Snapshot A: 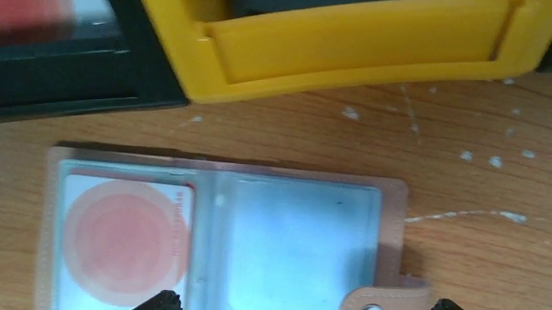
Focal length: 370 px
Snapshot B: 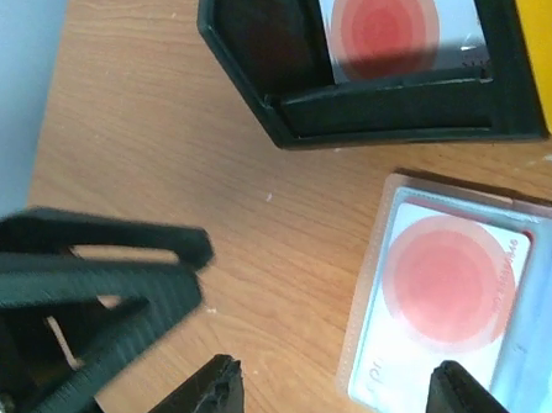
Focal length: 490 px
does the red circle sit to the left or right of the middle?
Right
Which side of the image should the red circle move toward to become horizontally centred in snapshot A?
Right
